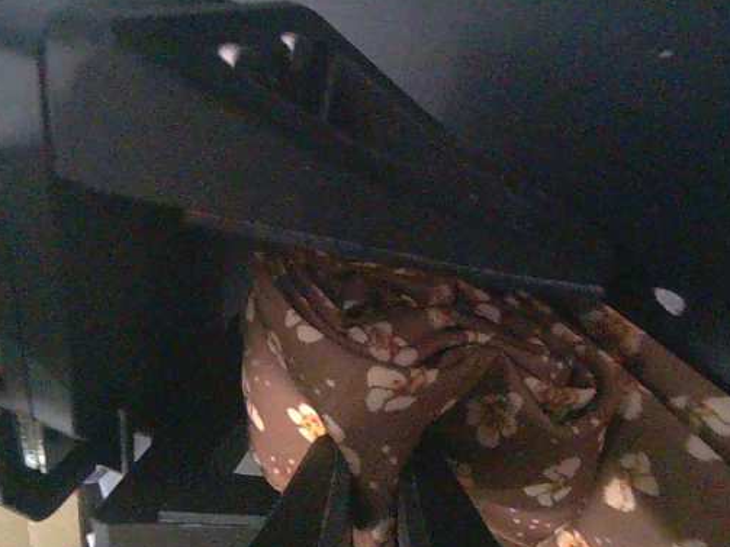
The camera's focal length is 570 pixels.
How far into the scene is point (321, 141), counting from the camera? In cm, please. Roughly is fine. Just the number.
7
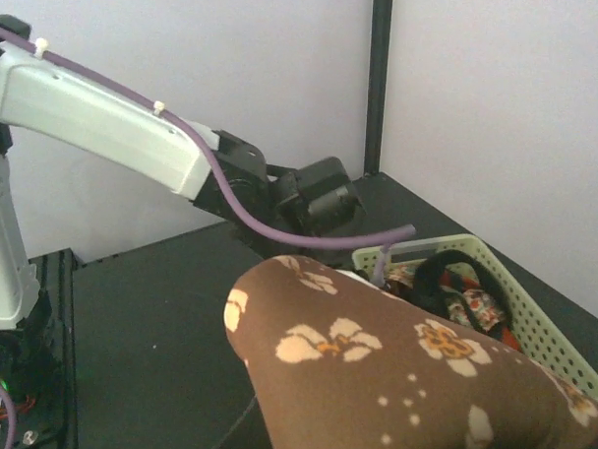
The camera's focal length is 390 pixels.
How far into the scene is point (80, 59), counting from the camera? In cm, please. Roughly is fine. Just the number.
62
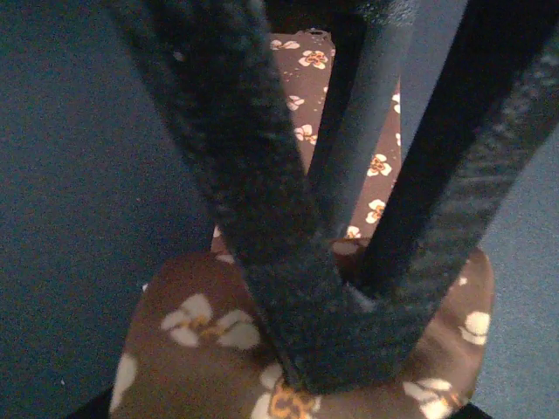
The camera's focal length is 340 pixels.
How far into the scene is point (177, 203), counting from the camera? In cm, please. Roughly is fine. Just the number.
12
